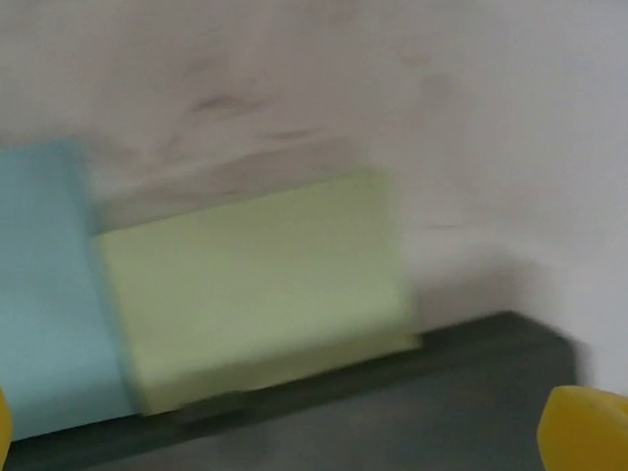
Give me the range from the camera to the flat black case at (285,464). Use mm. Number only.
133
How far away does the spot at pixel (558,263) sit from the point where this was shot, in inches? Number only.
6.4
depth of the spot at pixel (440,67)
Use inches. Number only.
5.7
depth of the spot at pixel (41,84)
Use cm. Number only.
12.6
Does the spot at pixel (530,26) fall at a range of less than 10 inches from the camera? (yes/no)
yes
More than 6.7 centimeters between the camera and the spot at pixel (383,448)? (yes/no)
yes
